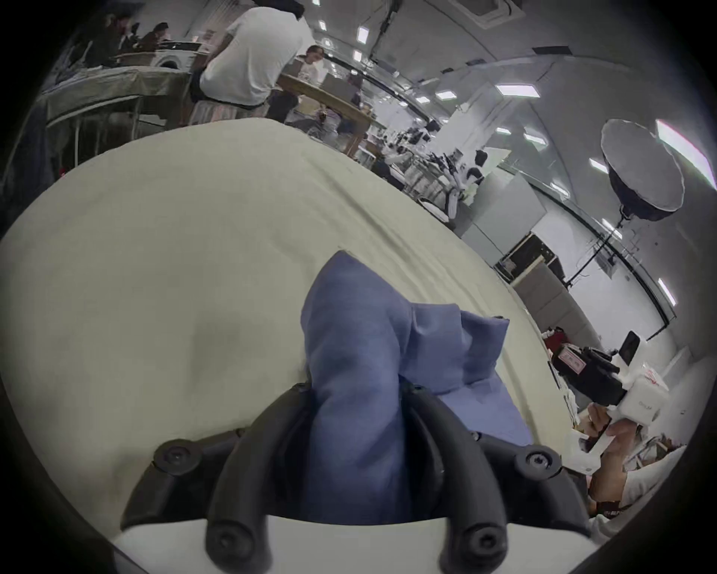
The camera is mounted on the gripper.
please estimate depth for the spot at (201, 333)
109 mm
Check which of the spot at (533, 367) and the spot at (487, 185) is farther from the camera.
the spot at (487, 185)
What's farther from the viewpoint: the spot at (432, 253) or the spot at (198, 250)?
the spot at (432, 253)
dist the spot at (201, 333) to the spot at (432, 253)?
504 mm
